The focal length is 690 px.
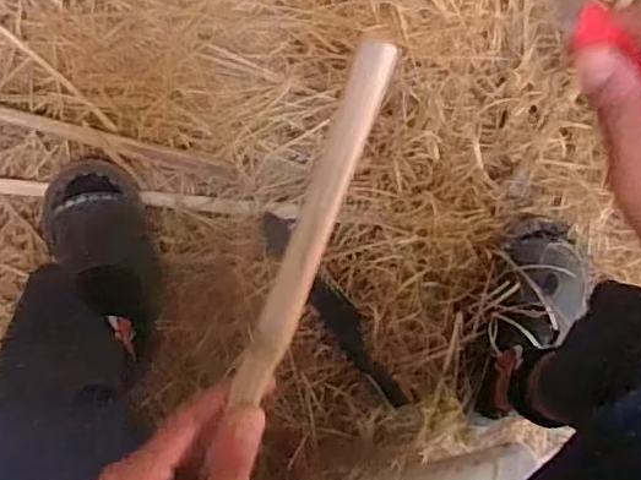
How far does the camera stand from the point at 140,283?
872 mm

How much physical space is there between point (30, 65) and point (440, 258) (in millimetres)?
580

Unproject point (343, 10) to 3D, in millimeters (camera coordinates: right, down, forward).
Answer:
(30, -294, 881)

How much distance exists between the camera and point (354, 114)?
31.8cm

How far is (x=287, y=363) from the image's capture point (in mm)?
856

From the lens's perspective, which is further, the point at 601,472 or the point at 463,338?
the point at 463,338

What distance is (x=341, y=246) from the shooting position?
2.888 feet

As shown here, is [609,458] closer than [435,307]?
Yes

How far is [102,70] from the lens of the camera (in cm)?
87.1

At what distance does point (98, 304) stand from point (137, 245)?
90 mm

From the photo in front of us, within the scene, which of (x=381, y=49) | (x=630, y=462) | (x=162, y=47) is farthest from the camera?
(x=162, y=47)

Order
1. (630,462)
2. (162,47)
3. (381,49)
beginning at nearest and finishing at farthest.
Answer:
(381,49), (630,462), (162,47)

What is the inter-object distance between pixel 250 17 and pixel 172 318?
1.300 feet

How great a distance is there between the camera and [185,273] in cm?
88.8

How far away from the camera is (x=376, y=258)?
87.5cm

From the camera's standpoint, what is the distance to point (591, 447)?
0.544 m

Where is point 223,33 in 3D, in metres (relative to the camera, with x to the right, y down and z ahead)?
(-0.123, -0.261, 0.869)

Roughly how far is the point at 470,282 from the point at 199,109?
1.377ft

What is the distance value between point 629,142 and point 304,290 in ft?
0.529

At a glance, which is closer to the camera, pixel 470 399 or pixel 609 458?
pixel 609 458

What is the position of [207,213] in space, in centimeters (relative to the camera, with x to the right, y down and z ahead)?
(-15.2, -3.5, 92.4)

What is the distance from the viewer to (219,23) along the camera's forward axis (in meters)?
0.865

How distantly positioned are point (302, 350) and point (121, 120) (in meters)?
0.378
